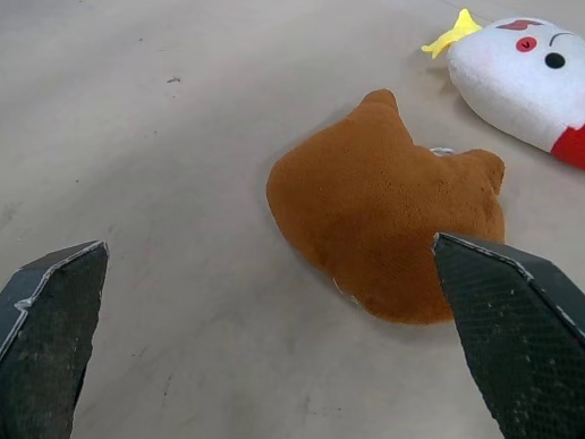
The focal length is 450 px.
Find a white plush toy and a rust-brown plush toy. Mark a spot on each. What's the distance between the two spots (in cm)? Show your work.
White plush toy: pixel (523, 72), depth ~ 21.1 cm
Rust-brown plush toy: pixel (362, 199), depth ~ 17.2 cm
Difference in the image plane ~ 10.8 cm
Depth difference = 21.1 - 17.2 = 3.9 cm
Total distance = sqrt(difference in the image plane**2 + depth difference**2) = sqrt(10.8**2 + 3.9**2) = 11.5 cm
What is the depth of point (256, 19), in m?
0.30
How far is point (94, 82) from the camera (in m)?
0.27
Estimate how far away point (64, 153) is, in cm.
23.3
